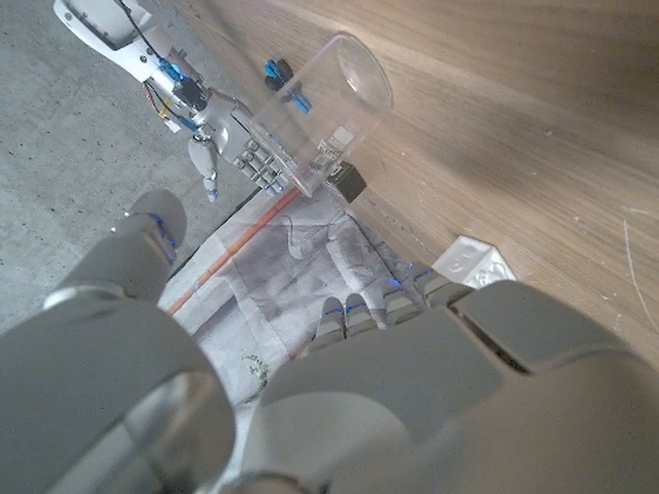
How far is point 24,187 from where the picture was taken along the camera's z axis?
2.763 ft

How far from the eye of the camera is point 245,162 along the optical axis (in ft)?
1.919

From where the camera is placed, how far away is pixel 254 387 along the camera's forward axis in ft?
2.874

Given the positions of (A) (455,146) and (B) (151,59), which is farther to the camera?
(B) (151,59)

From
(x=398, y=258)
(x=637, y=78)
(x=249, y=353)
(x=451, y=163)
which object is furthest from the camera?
(x=249, y=353)

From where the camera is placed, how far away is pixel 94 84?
80.4cm

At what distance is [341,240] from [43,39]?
0.781 meters

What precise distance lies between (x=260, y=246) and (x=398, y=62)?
89.1 cm

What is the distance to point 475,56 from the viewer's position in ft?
0.476

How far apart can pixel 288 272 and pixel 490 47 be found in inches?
33.59

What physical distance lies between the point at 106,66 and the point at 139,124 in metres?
0.134

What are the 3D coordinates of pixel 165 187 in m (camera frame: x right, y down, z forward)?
(-0.514, -0.172, 1.022)

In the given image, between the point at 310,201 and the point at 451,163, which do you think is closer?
the point at 451,163

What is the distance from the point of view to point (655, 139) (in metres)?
0.103

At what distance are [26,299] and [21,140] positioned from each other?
459 mm

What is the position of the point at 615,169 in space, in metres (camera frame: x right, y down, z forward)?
(0.124, -0.031, 0.124)

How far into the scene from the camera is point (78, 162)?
872 mm

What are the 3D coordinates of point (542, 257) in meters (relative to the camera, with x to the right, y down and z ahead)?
(0.164, 0.007, 0.222)

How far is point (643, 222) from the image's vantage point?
13.0 centimetres

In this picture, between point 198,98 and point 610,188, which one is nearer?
point 610,188

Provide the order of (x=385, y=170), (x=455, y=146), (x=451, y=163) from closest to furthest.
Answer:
(x=455, y=146) → (x=451, y=163) → (x=385, y=170)

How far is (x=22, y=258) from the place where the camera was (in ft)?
3.037

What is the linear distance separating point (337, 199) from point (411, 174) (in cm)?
66.5
